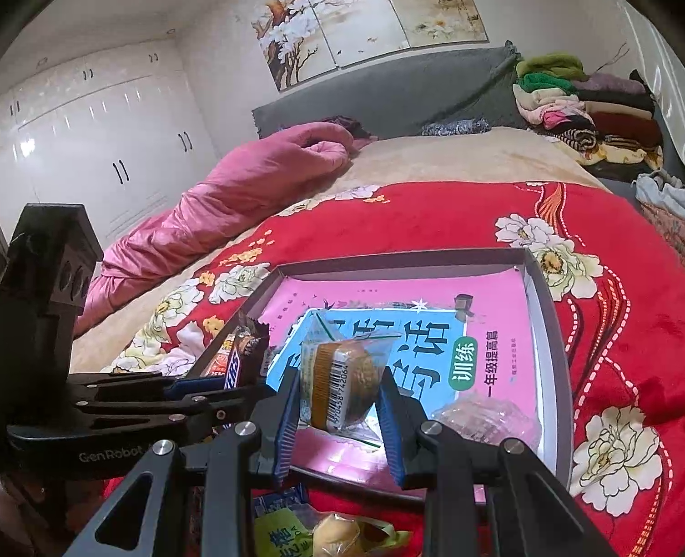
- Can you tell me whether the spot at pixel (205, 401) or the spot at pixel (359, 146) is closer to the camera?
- the spot at pixel (205, 401)
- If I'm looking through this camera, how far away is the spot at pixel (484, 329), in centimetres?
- 20.4 cm
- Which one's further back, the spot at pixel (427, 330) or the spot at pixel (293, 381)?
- the spot at pixel (427, 330)
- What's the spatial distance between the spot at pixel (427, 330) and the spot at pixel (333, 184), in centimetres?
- 75.8 cm
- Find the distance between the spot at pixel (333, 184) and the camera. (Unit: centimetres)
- 89.0 cm
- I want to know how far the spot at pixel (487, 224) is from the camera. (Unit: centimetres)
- 35.2 cm
